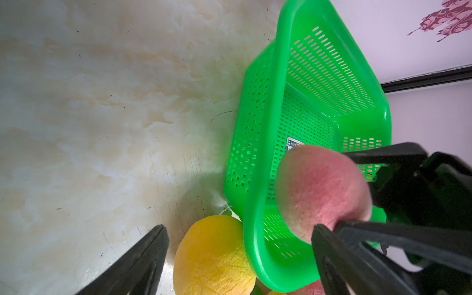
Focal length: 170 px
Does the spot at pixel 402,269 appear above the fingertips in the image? No.
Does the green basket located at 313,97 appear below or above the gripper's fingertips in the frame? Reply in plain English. In the frame, the green basket located at 313,97 is above the gripper's fingertips.
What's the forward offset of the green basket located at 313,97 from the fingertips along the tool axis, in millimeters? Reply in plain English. Counting only the direction the gripper points, the green basket located at 313,97 is ahead of the jaw tips by 252 mm.
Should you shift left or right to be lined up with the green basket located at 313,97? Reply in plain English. To grasp the green basket located at 313,97, the jaws have to slide right.
